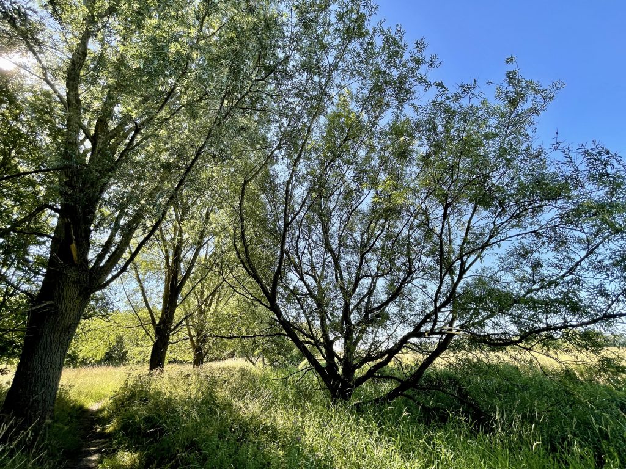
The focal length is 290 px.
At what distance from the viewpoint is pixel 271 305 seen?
23.5 feet

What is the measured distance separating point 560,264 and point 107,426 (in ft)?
33.3

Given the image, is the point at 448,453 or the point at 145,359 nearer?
the point at 448,453

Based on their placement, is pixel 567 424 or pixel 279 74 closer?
pixel 567 424

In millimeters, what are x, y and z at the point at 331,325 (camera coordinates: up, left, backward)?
(-2161, -441, -6906)

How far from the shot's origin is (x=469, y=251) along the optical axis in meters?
5.92

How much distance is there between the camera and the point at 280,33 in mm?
5582

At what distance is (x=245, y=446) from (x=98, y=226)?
18.0ft

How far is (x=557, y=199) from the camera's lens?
529cm

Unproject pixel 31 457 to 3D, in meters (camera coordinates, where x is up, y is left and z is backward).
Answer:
(-3.42, 4.31, -4.47)

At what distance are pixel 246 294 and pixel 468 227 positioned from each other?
6.20 m

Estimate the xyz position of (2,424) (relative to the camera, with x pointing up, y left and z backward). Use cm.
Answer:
(-300, 488, -459)

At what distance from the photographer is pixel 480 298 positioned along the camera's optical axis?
17.5 ft

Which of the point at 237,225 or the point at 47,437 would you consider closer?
the point at 47,437

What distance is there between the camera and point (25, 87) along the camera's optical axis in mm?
6387

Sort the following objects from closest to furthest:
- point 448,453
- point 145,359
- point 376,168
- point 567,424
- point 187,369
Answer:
point 448,453 < point 567,424 < point 376,168 < point 187,369 < point 145,359

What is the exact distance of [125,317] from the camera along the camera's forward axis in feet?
50.4

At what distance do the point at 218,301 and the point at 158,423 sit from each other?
26.5ft

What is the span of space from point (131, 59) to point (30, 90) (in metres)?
3.25

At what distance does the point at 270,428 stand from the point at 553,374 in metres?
5.34

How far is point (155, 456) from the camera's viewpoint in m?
4.94

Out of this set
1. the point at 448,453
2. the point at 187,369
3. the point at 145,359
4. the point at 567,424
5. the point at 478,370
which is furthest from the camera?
the point at 145,359

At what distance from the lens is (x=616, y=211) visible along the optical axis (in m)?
4.34
